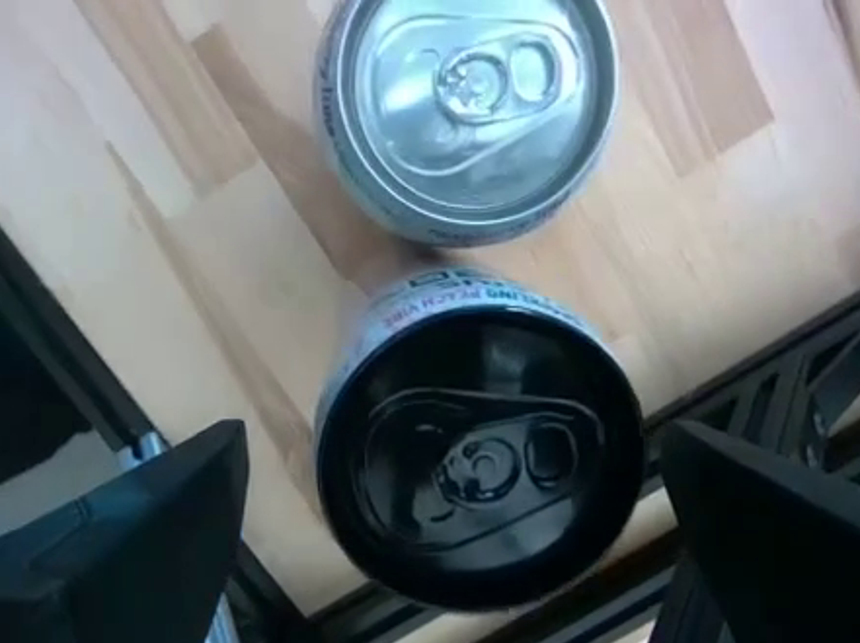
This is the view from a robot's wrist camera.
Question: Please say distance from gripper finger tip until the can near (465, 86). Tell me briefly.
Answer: Looks like 0.072 m.

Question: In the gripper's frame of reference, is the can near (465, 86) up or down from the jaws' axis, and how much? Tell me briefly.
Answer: Go 0.060 m up.

